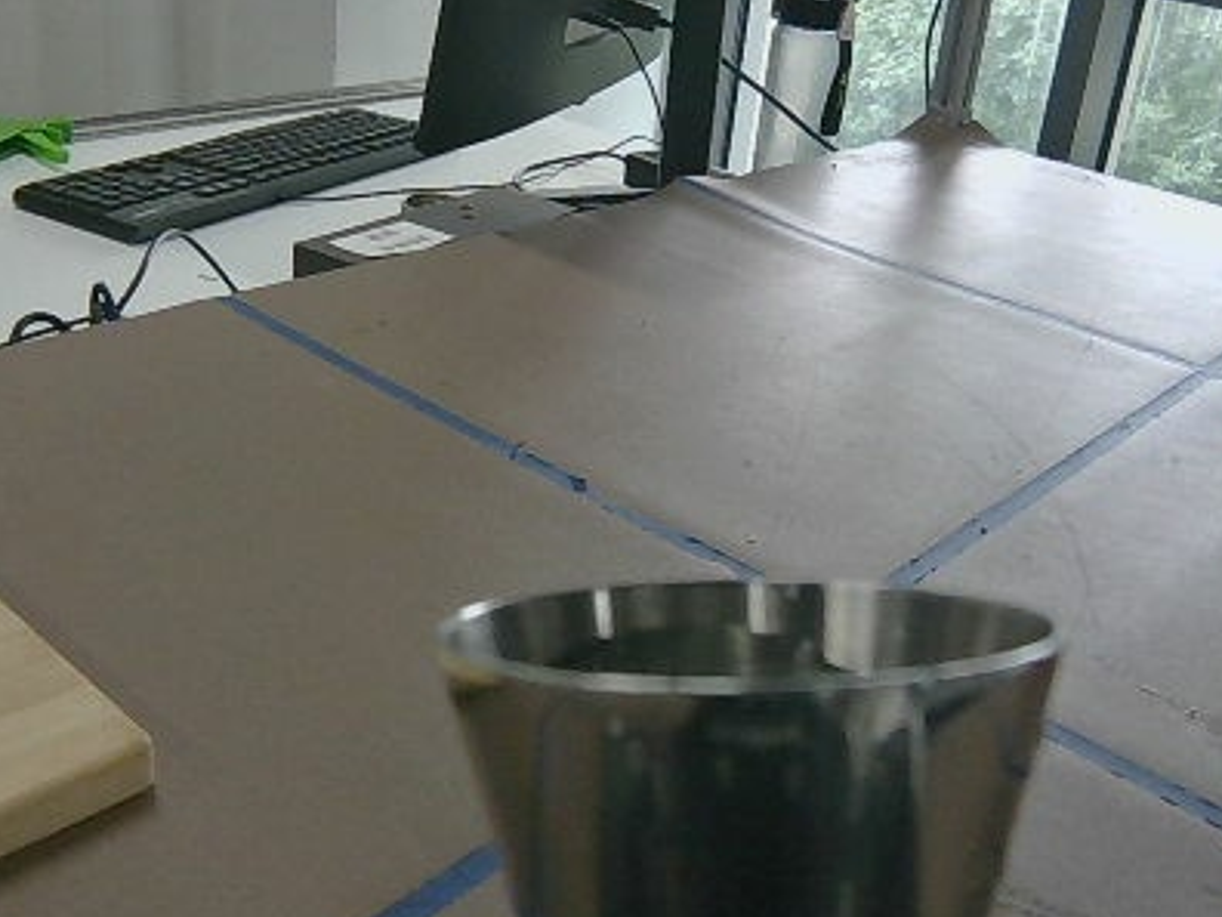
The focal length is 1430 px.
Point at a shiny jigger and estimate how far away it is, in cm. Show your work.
Position in the image: (751, 785)
Endpoints: (504, 842), (1004, 842)
Apparent size = 1004 - 504 = 500 px
Physical size ≈ 3.5 cm
Distance from the camera = focal length × physical size / apparent size = 1430 × 3.5 / 500 = 10.0 cm
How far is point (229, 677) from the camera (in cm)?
47.1
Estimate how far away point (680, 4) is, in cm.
112.0
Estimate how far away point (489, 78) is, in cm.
98.0
